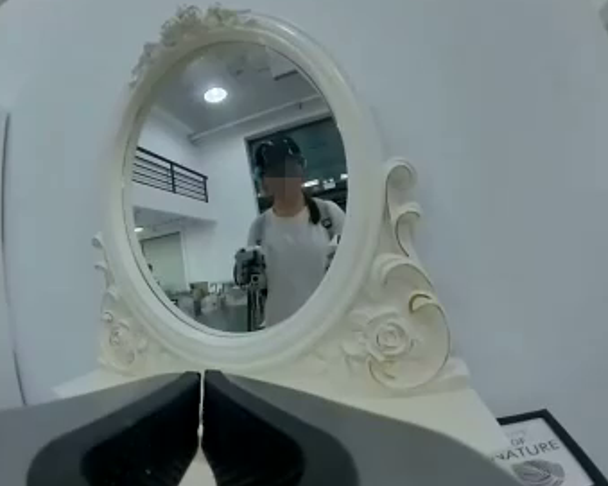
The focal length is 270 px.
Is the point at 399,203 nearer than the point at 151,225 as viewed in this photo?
Yes

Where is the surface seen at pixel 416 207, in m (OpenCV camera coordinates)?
(0.156, -0.048, 0.383)

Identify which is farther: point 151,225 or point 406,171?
point 151,225

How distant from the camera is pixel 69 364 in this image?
54.0 cm

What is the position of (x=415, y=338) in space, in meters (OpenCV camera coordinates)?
(0.157, 0.127, 0.375)

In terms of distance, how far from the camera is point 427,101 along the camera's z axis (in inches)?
15.76

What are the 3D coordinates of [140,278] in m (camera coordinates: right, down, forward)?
(-0.324, 0.076, 0.475)

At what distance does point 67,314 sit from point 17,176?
2.050ft

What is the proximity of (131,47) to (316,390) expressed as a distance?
84.3 centimetres

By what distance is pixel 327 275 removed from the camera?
398mm

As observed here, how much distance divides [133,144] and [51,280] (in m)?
0.497

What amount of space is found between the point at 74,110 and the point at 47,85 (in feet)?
0.984

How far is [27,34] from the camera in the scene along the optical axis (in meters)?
0.660

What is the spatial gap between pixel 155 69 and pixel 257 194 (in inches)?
14.24

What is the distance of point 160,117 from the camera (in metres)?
0.500

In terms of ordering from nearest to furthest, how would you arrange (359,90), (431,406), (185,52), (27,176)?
(431,406) < (359,90) < (185,52) < (27,176)

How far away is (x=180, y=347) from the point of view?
1.419ft

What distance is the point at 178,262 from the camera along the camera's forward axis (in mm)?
500

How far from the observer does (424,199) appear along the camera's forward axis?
393 mm

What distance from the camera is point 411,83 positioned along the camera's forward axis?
1.323 feet

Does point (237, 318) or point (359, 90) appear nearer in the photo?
point (359, 90)

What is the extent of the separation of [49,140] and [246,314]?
0.828m

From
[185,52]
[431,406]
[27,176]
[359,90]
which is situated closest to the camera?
[431,406]
